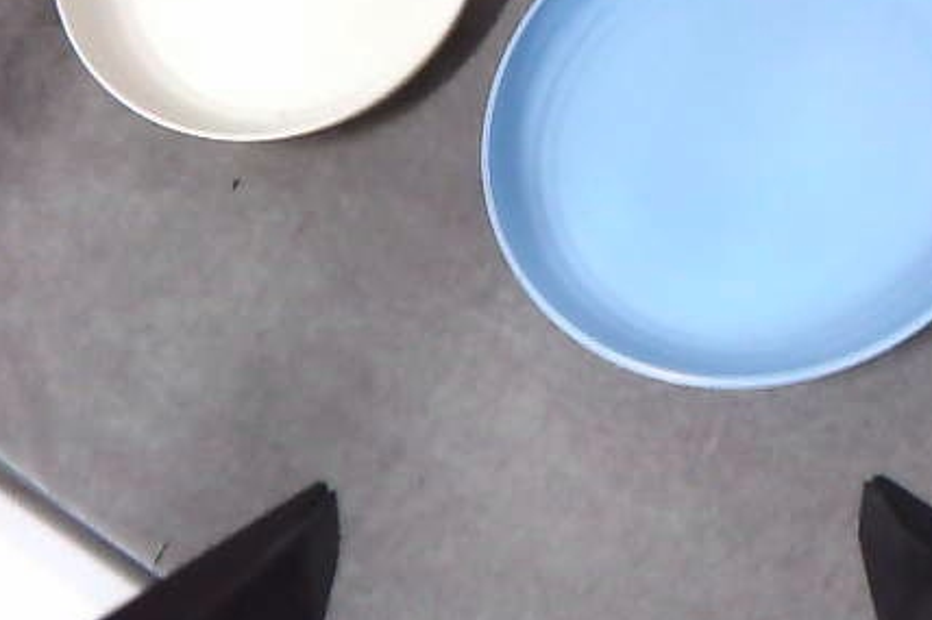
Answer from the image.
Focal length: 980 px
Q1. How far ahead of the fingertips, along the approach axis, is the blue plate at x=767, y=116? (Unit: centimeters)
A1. approximately 26.7 centimeters

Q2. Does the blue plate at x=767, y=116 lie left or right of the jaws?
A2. right

